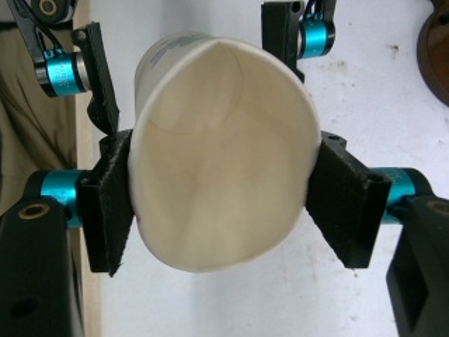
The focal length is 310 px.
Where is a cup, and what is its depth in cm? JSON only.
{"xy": [226, 139], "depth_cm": 15.4}
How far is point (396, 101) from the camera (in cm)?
25.5
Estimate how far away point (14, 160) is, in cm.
31.0
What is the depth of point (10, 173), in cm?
30.6
